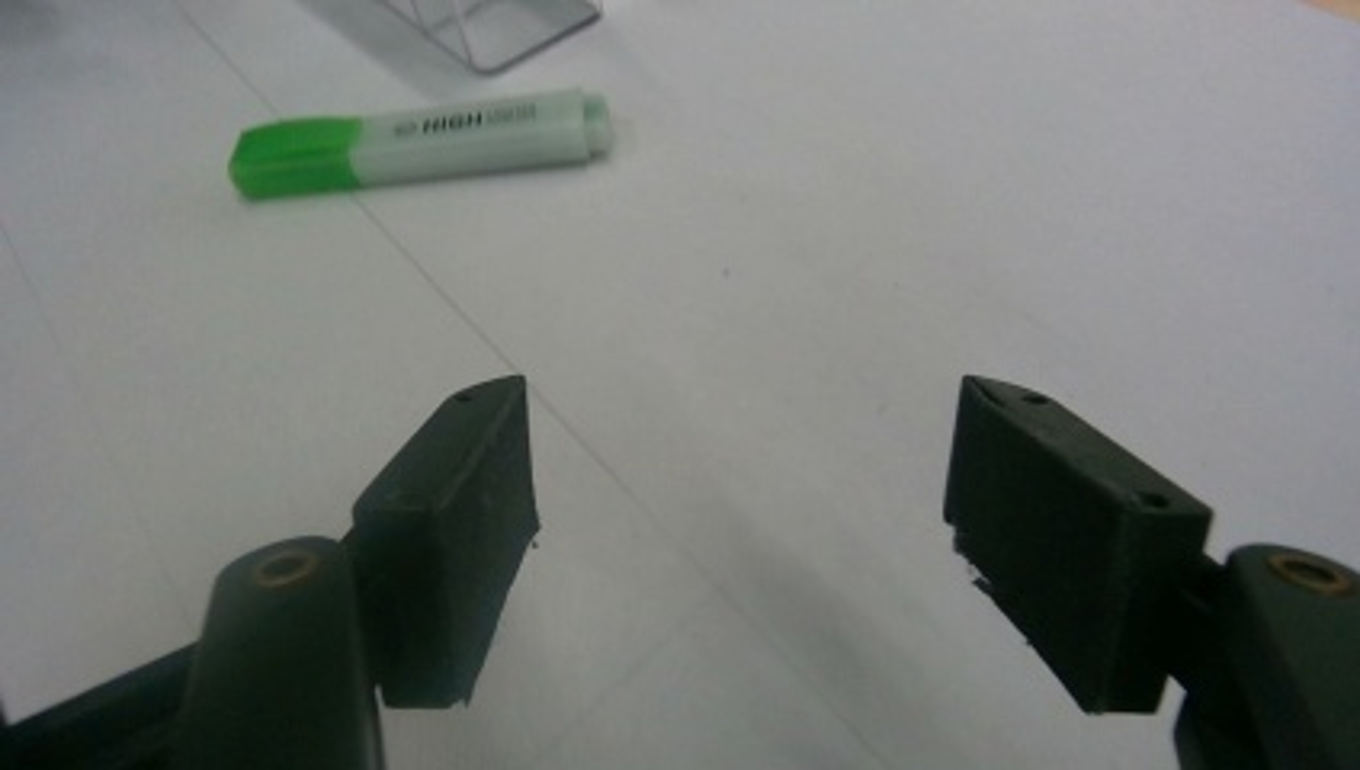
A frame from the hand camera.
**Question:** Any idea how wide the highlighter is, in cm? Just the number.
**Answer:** 2.1

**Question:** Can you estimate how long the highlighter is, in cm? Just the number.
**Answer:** 12.1

